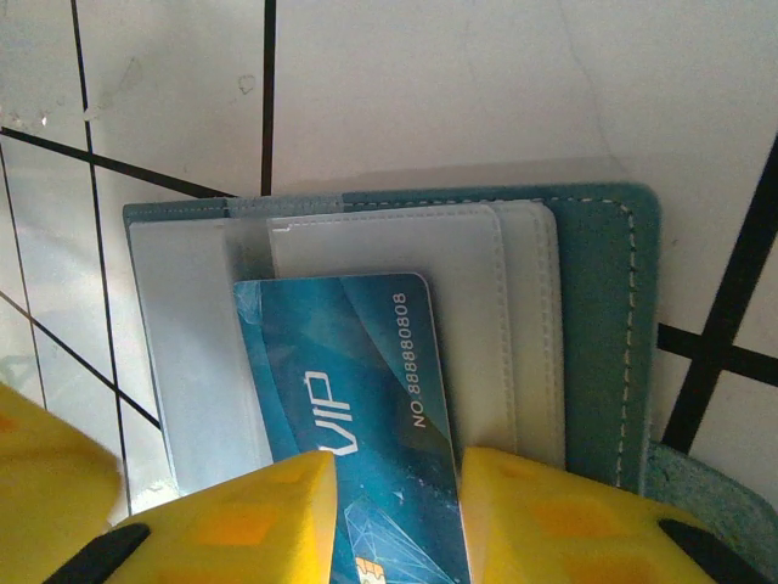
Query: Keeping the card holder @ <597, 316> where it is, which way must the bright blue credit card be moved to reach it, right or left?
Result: right
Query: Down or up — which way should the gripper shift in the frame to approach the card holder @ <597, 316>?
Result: up
